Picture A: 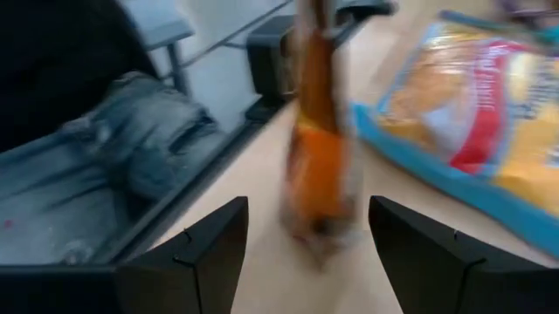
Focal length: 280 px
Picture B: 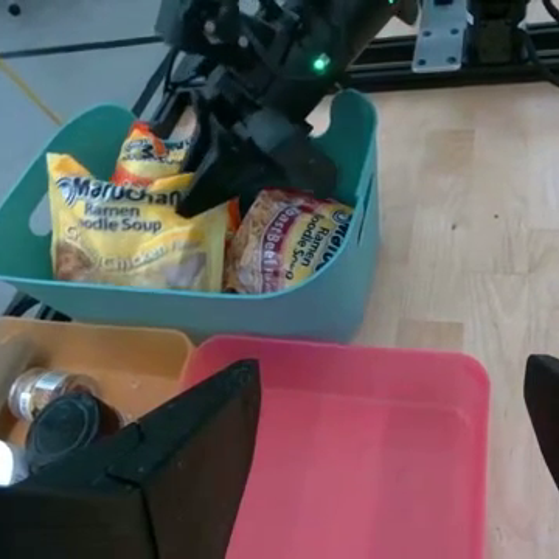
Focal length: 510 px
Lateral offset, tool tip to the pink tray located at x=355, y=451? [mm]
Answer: 3 mm left
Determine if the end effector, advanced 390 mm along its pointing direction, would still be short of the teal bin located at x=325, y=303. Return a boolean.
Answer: False
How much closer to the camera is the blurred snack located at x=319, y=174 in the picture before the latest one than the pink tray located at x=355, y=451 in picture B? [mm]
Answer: 249 mm
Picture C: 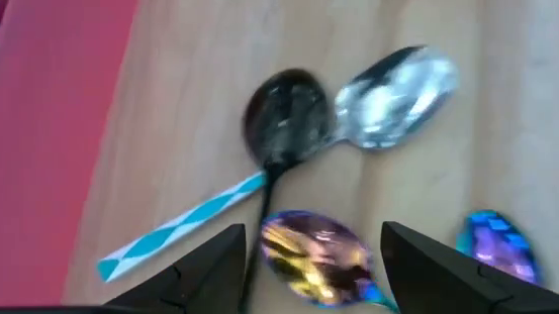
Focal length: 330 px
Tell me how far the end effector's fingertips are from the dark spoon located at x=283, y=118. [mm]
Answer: Approx. 60 mm
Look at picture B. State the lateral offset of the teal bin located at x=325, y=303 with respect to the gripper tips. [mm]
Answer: 21 mm left
